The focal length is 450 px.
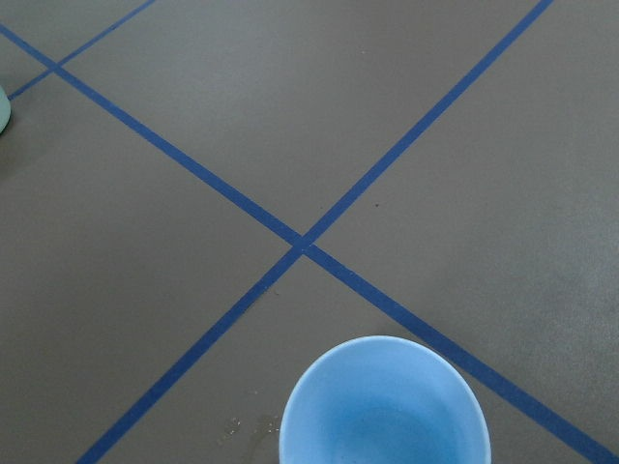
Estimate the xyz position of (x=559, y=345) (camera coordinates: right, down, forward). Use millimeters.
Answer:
(138, 64, 246)

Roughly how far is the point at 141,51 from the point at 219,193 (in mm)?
240

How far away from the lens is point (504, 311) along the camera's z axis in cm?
26.2

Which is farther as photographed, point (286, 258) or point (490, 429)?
point (286, 258)

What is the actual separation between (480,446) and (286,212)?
0.20 meters

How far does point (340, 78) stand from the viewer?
40.2cm

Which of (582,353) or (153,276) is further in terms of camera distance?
(153,276)

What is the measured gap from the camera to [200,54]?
46.2 centimetres

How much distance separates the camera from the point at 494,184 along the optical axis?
0.31m

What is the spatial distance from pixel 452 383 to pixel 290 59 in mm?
347

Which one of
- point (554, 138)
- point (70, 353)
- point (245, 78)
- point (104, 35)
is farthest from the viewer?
point (104, 35)

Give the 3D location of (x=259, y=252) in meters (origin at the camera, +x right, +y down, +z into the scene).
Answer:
(-0.035, 0.016, 0.315)

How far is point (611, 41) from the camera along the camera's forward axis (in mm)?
368

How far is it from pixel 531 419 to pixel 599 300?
3.22 inches

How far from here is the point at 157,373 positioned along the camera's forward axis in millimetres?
280

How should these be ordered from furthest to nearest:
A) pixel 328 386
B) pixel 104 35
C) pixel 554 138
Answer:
pixel 104 35
pixel 554 138
pixel 328 386

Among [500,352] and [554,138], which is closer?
[500,352]

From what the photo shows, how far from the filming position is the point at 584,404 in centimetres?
22.9

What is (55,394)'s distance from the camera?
28.4 cm

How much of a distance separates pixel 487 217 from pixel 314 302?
5.07 inches

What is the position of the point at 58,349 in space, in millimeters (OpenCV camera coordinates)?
(-170, 81, 302)

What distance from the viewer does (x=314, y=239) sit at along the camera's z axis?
313 millimetres

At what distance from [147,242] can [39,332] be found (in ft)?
0.31
